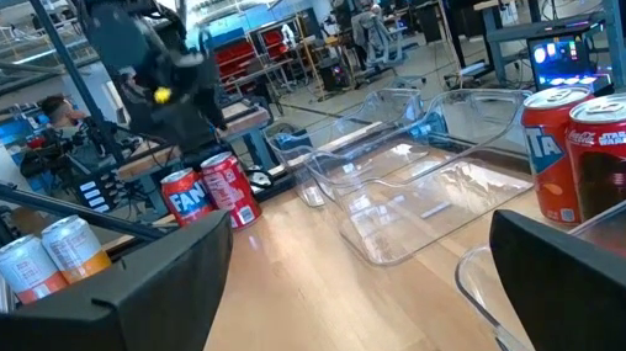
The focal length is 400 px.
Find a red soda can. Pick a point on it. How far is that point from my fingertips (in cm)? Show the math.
Where the fingertips would meet: pixel (365, 236), depth ≈ 10.9 cm
Red soda can: pixel (184, 192), depth ≈ 64.0 cm
Ahead = object depth − fingertip depth = 64.0 − 10.9 = 53.1 cm
Right of the fingertips ≈ -24.0 cm
Down from the fingertips ≈ 2.0 cm
Total distance = √(ahead² + right² + down²) = √(53.1² + (-24.0)² + 2.0²) = 58.3 cm
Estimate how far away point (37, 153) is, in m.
2.853
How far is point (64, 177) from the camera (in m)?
2.581
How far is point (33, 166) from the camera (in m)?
2.817
